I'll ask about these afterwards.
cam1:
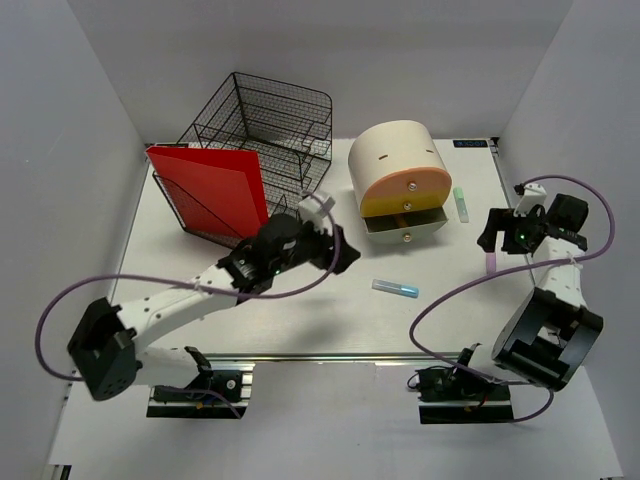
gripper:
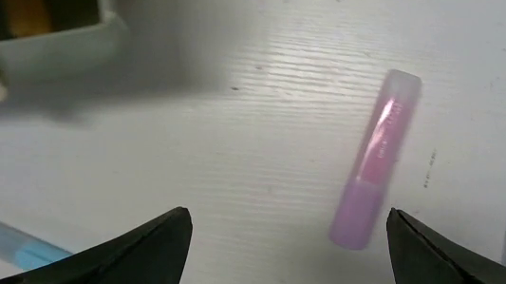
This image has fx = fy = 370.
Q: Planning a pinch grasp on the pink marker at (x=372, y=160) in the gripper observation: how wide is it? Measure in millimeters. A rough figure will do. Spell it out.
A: Twenty-four millimetres
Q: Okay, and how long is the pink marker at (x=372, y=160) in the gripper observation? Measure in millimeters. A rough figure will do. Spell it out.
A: One hundred twenty millimetres
